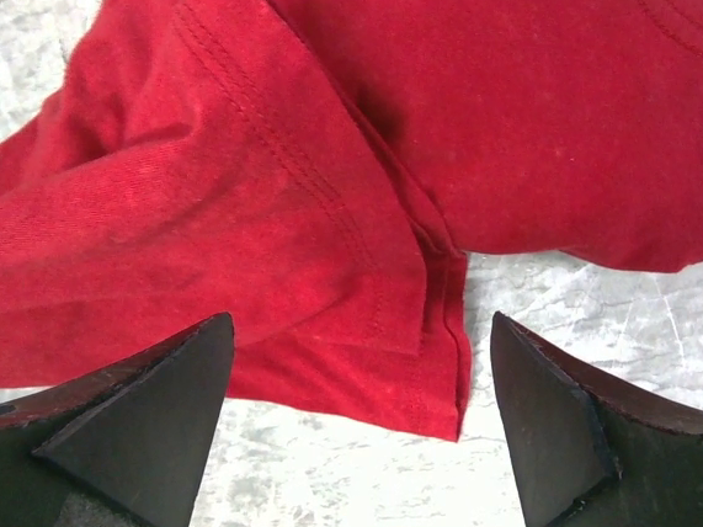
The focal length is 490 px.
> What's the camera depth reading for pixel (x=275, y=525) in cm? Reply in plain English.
The picture puts pixel (x=275, y=525) at a depth of 29.5 centimetres.
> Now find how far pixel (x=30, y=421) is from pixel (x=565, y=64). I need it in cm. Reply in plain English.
Straight-line distance, pixel (x=565, y=64) to pixel (x=30, y=421): 17.0 centimetres.
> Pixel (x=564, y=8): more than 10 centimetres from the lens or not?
Yes.
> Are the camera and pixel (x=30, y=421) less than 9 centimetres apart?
Yes.
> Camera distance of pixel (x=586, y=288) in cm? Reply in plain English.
In camera coordinates, pixel (x=586, y=288) has a depth of 21.1 centimetres.
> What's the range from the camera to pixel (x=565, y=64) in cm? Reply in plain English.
The camera sees pixel (x=565, y=64) at a depth of 15.7 centimetres.
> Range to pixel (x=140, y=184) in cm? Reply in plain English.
Relative to the camera, pixel (x=140, y=184) sits at a depth of 13.8 centimetres.
